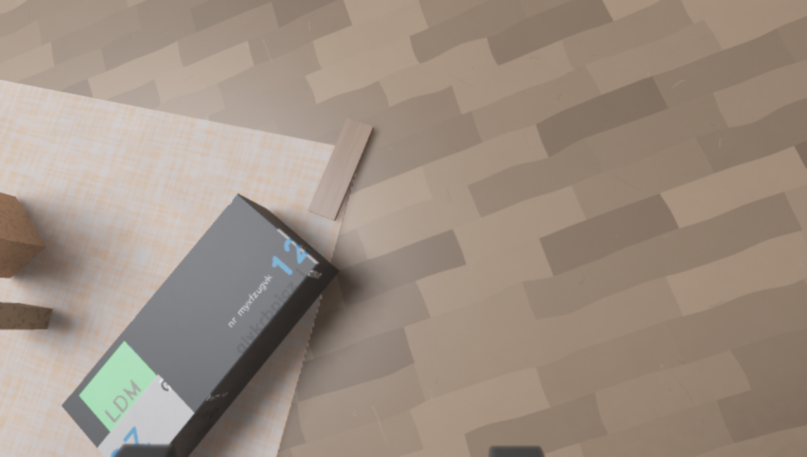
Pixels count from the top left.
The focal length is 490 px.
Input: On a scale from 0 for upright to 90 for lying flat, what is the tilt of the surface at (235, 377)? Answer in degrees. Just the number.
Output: 0
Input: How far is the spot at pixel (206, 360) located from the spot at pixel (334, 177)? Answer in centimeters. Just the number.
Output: 13.7
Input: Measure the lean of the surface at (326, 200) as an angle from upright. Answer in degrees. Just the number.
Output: 90
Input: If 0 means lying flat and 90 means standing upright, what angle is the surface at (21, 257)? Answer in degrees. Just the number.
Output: 90
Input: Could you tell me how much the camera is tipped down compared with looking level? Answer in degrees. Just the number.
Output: 75
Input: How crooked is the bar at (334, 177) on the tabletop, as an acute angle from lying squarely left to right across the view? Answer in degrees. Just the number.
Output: 68
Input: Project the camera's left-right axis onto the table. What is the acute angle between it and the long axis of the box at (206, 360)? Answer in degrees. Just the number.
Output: 50
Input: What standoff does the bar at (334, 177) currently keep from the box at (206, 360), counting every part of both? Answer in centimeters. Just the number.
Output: 1.7
